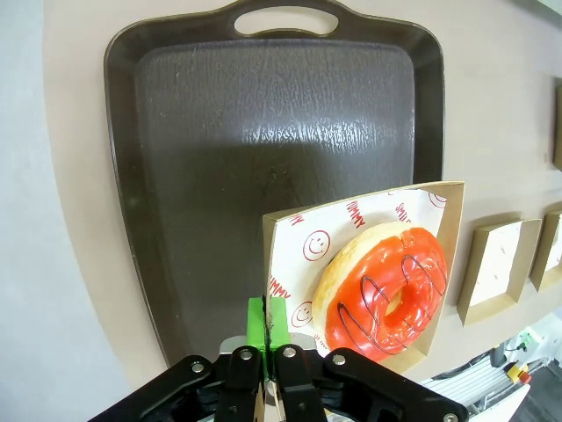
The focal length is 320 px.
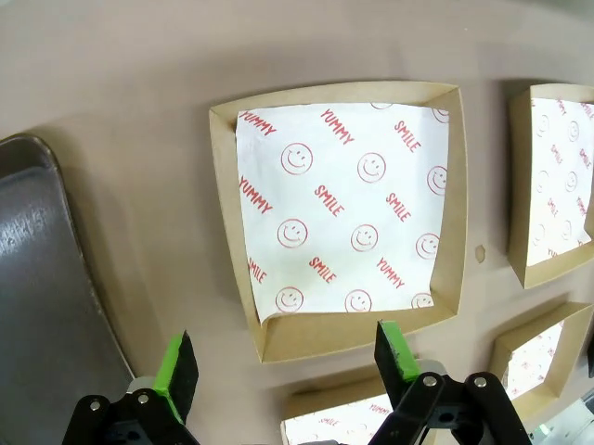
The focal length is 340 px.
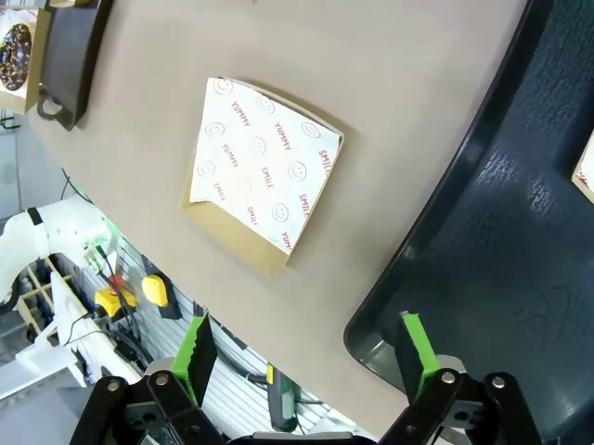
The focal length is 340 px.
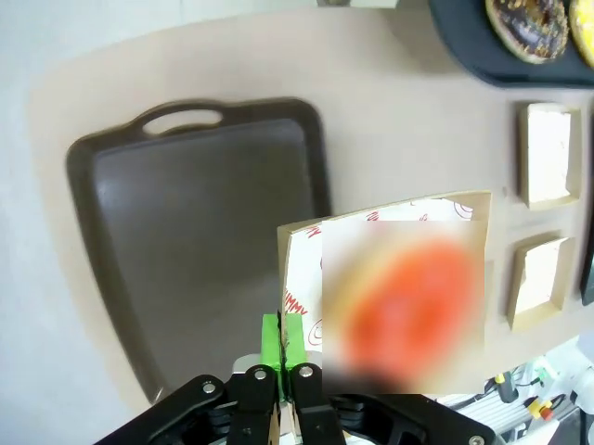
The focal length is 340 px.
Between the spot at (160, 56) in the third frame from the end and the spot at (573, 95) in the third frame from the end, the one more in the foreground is the spot at (160, 56) in the third frame from the end.
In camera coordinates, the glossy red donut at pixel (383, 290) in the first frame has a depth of 15.2 centimeters.
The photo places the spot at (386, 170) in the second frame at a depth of 19.4 centimeters.
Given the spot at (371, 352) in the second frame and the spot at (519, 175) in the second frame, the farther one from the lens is the spot at (371, 352) in the second frame.
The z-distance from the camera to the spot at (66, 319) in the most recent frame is 40.6 centimeters.
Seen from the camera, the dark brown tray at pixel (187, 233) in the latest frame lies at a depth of 36.6 centimeters.
